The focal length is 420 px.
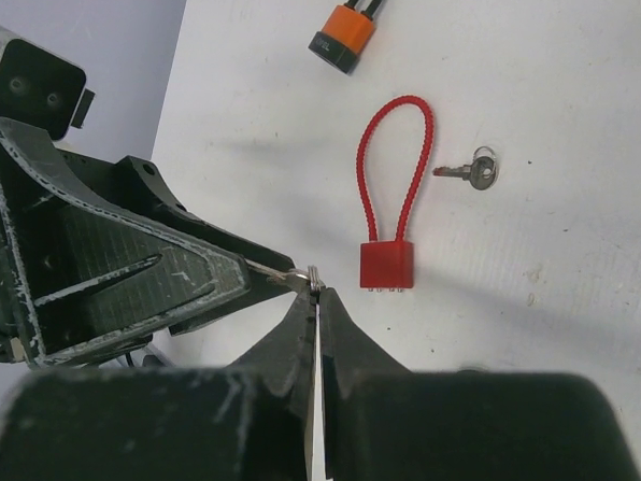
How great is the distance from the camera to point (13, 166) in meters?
0.164

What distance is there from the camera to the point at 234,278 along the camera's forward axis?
0.146m

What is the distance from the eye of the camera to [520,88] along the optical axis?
241 mm

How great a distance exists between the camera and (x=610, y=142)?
0.206 meters

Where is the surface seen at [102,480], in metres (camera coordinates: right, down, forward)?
(-0.015, 0.017, 0.029)

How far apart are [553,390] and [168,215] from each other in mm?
199

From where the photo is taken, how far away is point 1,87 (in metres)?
0.193

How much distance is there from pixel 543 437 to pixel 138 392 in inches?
1.25

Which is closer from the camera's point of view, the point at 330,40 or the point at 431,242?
the point at 431,242

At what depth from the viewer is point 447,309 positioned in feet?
0.829

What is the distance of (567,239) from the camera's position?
21.3 centimetres

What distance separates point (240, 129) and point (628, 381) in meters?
0.390

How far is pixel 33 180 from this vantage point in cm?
16.7

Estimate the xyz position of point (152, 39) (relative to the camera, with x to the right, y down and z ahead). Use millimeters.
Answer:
(-263, -314, 655)

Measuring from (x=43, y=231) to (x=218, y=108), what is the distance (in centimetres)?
35.5

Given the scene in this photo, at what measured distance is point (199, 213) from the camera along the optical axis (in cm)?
48.4

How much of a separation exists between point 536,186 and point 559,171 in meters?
0.014

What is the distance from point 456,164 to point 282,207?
0.167 m

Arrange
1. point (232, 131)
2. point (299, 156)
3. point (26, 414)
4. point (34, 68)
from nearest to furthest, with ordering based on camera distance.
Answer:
point (26, 414)
point (34, 68)
point (299, 156)
point (232, 131)

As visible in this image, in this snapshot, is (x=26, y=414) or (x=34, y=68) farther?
(x=34, y=68)

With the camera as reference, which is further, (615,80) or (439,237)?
(439,237)

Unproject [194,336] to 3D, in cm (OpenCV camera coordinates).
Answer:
(-13.8, 10.5, 45.5)

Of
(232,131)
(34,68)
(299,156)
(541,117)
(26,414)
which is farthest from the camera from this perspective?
(232,131)
